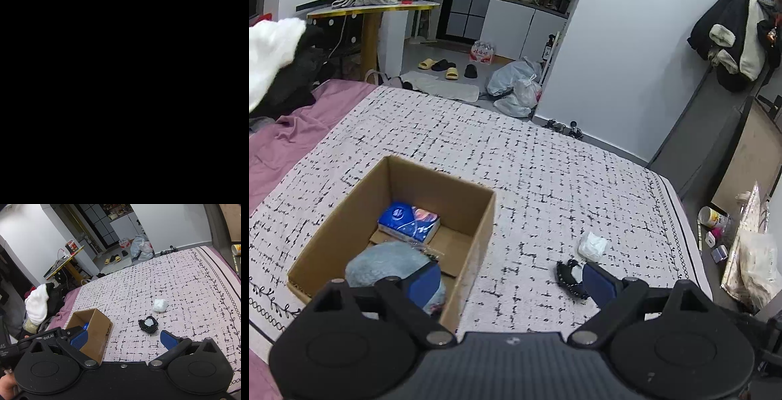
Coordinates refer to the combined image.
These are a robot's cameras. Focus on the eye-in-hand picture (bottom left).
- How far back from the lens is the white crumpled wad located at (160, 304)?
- about 34.7 cm
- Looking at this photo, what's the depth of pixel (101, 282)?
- about 72.8 cm
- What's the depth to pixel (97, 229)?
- about 275.5 cm
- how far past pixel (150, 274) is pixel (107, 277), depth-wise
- about 20.0 cm
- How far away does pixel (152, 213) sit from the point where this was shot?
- about 101.7 cm
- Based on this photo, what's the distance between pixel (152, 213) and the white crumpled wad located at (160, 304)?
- about 130.9 cm
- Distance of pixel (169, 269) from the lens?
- about 47.3 cm
